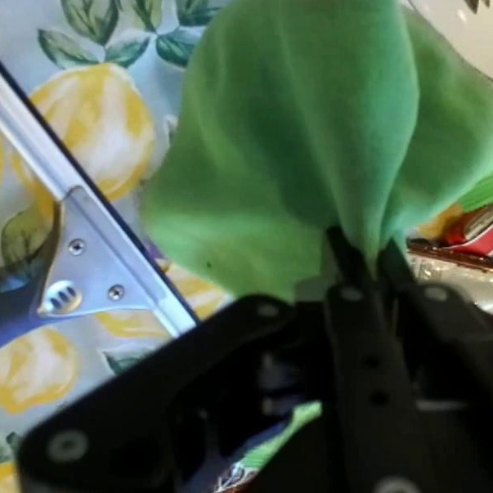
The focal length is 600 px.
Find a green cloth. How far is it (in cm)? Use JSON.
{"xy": [345, 127], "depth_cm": 15.0}
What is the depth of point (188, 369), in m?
0.102
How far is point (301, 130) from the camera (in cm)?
15.8
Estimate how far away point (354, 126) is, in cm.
14.9
